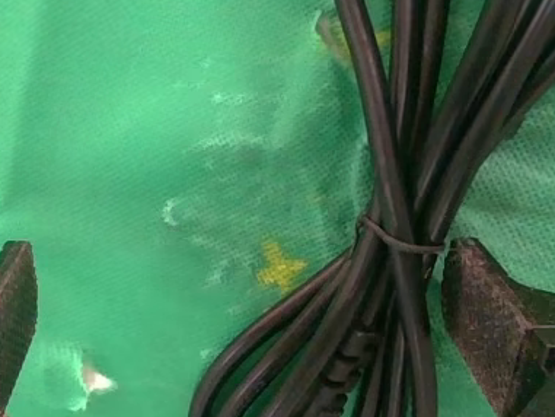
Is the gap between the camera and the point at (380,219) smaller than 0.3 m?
Yes
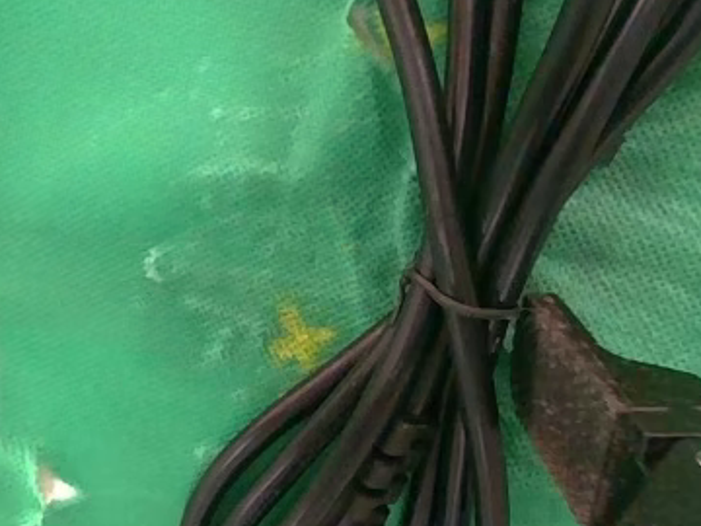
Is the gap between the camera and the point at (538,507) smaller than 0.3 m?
Yes
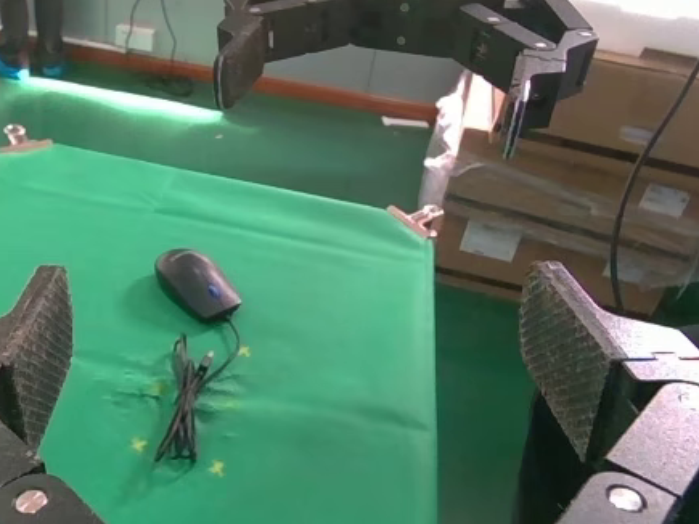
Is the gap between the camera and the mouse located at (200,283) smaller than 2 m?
Yes
